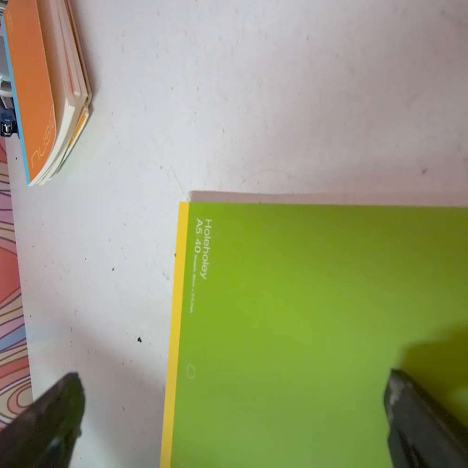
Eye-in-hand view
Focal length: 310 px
In image terms, is the green notebook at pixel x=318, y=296 left of the end effector? Answer yes or no.
Answer:
No.
Report the distance the green notebook lies ahead of the fingertips along the gripper's heading.
Answer:
32mm.
